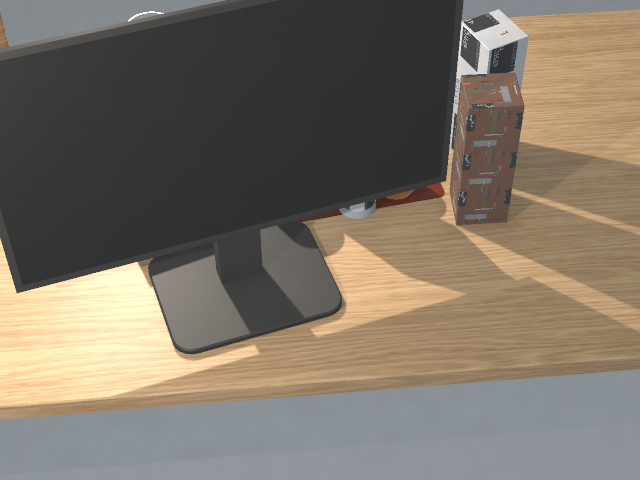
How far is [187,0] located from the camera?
10.924 ft

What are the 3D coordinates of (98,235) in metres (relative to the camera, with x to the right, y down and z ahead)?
(-0.254, -0.005, 1.359)

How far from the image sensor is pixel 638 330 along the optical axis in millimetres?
1463

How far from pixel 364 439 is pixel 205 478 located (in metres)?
0.319

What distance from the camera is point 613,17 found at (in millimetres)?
1900

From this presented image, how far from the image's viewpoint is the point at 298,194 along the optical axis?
56.11 inches

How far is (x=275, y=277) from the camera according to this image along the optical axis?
1514mm

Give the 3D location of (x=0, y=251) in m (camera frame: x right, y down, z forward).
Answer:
(-0.422, 0.015, 1.562)

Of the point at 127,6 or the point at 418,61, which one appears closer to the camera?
the point at 418,61

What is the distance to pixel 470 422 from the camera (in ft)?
7.718

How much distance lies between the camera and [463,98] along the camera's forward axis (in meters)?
1.474

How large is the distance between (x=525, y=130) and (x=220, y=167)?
55.7cm

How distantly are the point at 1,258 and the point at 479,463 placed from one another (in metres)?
1.110

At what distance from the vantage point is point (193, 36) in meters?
1.209

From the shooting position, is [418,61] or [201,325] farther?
[201,325]

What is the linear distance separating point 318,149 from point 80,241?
294 mm

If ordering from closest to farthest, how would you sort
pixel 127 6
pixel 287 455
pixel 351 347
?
pixel 351 347, pixel 287 455, pixel 127 6
